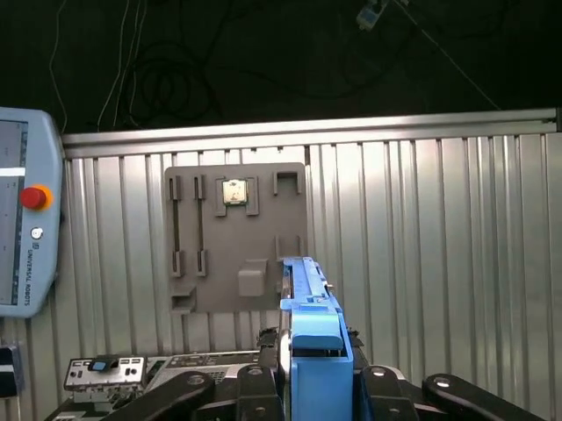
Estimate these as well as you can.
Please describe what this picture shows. The picture shows a blue and black gripper above a ribbed metal surface that holds a grey tray with a small square component, with a control pendant at the left and electronic equipment near the bottom.
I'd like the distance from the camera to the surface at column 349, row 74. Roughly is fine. ~1338 millimetres.
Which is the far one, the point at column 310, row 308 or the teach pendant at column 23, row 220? The teach pendant.
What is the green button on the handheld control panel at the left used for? The large button is red, not green.
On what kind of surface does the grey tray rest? It rests on a ribbed, silver-coloured metal surface.
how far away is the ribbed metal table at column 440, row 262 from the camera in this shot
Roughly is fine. ~523 millimetres.
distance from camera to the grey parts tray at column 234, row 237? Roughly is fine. ~514 millimetres.
